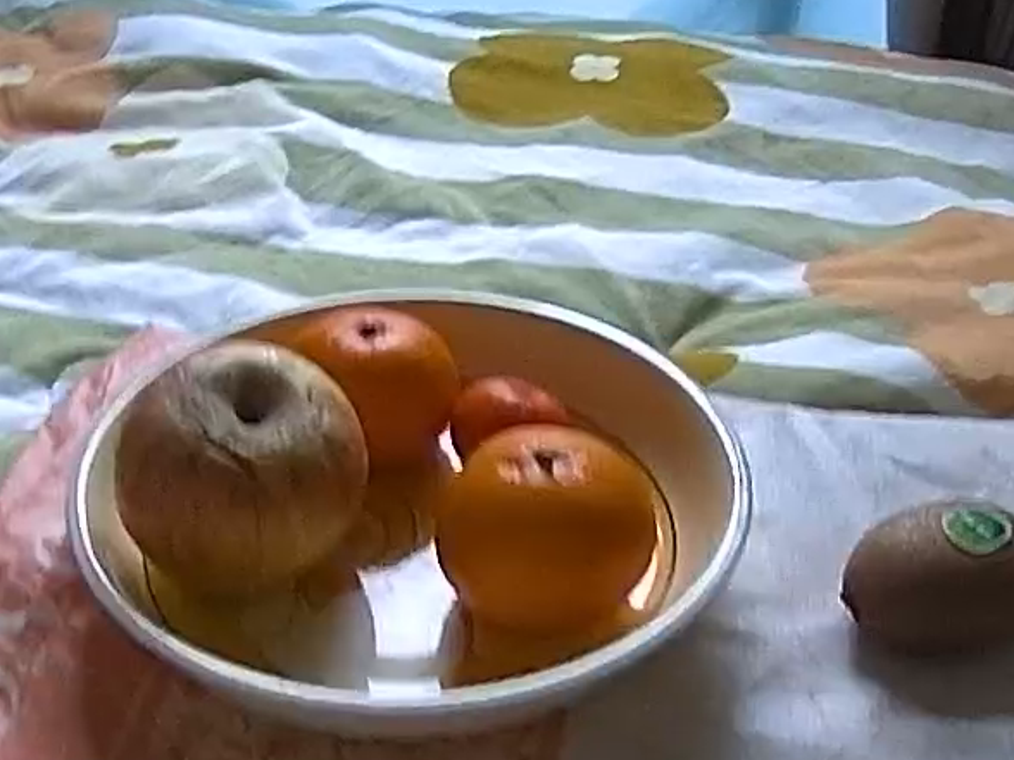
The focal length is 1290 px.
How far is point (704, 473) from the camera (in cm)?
39.0
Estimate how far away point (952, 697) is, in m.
0.357
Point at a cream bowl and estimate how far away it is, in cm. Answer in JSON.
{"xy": [713, 445], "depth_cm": 39.1}
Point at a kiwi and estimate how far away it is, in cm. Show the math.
Location: (945, 574)
Edges: (945, 502), (945, 655)
Size in pixels = 655 − 502 = 153 px
True size ≈ 4.5 cm
Depth = focal length × true size ÷ size in pixels = 1290 × 4.5 ÷ 153 = 37.9 cm
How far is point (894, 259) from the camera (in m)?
0.958
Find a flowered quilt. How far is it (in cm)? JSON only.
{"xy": [419, 169], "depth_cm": 102.5}
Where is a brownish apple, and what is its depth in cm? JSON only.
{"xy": [242, 462], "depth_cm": 32.3}
